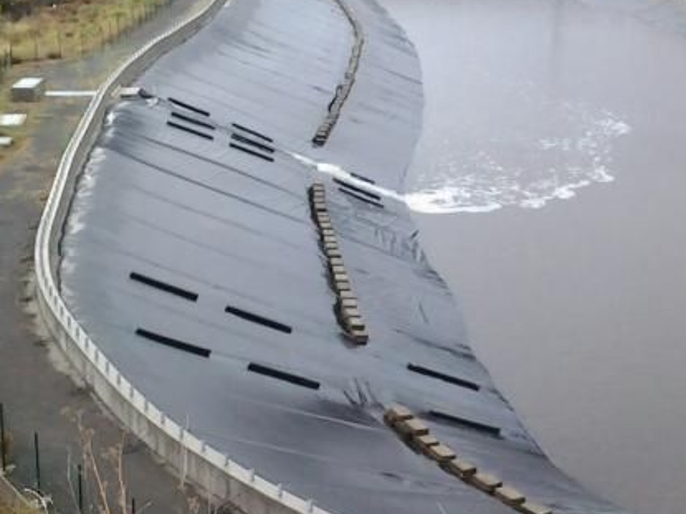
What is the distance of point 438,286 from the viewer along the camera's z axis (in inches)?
850

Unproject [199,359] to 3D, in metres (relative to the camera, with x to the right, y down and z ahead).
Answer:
(-1.78, 1.26, 15.21)

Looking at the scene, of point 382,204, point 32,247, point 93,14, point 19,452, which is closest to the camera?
point 19,452

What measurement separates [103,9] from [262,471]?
32.1m

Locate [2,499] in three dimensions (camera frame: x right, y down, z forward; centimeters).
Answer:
(-319, 226, 1155)

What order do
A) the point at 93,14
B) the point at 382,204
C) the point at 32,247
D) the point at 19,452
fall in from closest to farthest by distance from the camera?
the point at 19,452 → the point at 32,247 → the point at 382,204 → the point at 93,14

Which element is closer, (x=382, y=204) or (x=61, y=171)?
(x=61, y=171)

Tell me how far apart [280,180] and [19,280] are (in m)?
8.43

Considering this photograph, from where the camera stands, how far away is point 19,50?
1306 inches

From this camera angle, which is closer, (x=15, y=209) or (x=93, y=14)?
(x=15, y=209)

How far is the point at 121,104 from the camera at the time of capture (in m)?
25.1

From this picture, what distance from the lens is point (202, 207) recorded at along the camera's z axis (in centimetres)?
2119

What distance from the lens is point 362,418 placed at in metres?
14.9

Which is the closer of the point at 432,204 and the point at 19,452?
the point at 19,452

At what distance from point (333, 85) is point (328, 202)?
37.1 ft

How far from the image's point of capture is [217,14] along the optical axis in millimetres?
37414

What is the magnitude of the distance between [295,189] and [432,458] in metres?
10.9

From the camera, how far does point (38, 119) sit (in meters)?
25.3

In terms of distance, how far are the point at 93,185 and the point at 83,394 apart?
7242 mm

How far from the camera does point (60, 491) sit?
11.9 meters

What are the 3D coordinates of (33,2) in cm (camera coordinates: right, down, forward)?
(-1104, -910, 4310)

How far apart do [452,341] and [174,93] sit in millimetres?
11164

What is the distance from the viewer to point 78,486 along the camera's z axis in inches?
465
